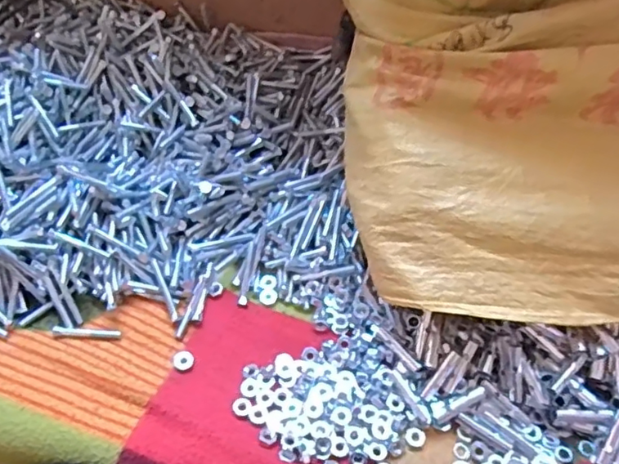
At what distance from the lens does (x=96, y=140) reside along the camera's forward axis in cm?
56.8

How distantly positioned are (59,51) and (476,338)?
19.08 inches

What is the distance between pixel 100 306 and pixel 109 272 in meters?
0.035

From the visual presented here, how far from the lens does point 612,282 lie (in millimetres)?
423

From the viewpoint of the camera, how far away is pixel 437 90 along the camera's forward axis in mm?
429

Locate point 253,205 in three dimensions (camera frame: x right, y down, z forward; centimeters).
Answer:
(-5.3, -2.5, 53.7)

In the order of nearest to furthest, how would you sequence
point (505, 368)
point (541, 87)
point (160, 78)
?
point (541, 87) < point (505, 368) < point (160, 78)

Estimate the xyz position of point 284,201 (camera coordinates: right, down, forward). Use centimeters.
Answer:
(-2.3, -2.9, 53.5)

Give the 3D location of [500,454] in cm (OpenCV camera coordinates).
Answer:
(14.2, 16.7, 43.5)

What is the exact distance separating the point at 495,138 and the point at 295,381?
9.57 inches

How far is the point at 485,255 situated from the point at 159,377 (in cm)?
27.3

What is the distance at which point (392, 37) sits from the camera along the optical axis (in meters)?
0.447

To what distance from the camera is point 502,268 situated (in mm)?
428

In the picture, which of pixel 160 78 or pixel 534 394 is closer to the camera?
pixel 534 394

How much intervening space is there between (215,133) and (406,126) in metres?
0.201

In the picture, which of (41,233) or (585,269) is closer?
(585,269)

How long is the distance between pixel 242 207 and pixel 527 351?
0.897ft

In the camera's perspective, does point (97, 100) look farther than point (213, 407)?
Yes

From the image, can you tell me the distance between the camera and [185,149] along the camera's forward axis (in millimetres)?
556

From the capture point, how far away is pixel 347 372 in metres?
0.461

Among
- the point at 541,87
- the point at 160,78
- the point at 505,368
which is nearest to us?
the point at 541,87

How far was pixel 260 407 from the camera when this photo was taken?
0.447m

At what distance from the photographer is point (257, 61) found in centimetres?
62.0
